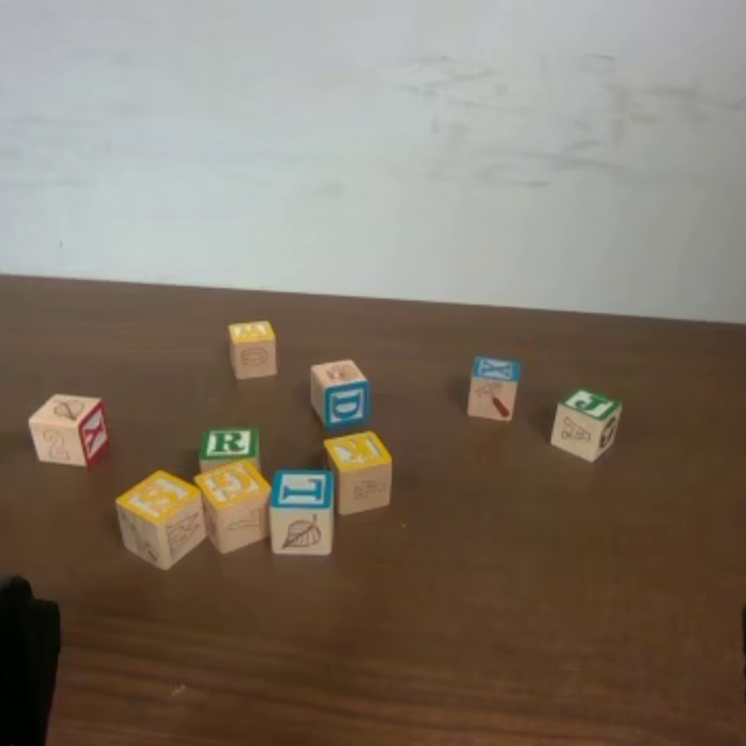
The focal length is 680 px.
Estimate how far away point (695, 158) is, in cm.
55.6
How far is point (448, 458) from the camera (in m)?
0.42
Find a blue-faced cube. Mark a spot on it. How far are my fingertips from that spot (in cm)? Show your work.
Where the fingertips would meet: at (367, 618), depth ≈ 9.5 cm
Blue-faced cube: at (303, 488), depth ≈ 34.0 cm
Forward = object depth - fingertip depth = 34.0 - 9.5 = 24.5 cm
Right of the fingertips ≈ -3.3 cm
Down from the fingertips ≈ 2.4 cm
Distance = √(forward² + right² + down²) = √(24.5² + (-3.3)² + 2.4²) = 24.8 cm
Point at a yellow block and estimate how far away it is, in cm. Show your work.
Pixel: (160, 496)
Opposite edges: (136, 513), (184, 480)
Apparent size = √((184 - 136)² + (513 - 480)²) = 58 px
Actual size ≈ 2.8 cm
Depth = focal length · actual size / apparent size = 680 · 2.8 / 58 = 32.8 cm
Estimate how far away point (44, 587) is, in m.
0.32
